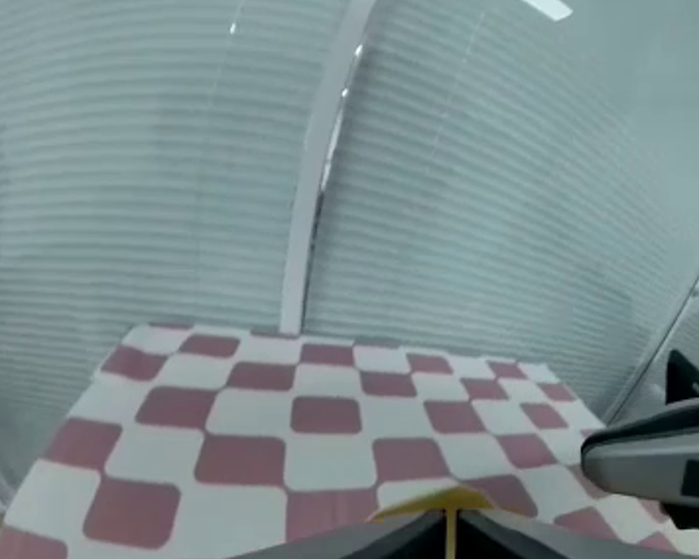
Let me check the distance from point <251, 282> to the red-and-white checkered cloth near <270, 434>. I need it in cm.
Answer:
Looks like 27.8 cm.
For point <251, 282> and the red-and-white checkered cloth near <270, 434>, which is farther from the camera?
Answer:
It's point <251, 282>.
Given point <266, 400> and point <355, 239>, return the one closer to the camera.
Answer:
Point <266, 400>, it seems.
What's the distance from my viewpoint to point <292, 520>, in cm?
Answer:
Its depth is about 20.5 cm.
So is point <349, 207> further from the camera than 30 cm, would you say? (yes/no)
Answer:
Yes
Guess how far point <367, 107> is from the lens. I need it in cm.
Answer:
It's about 45.3 cm away.
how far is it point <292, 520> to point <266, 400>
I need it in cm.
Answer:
~16.2 cm
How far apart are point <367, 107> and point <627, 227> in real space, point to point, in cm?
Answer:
Just about 60.5 cm.
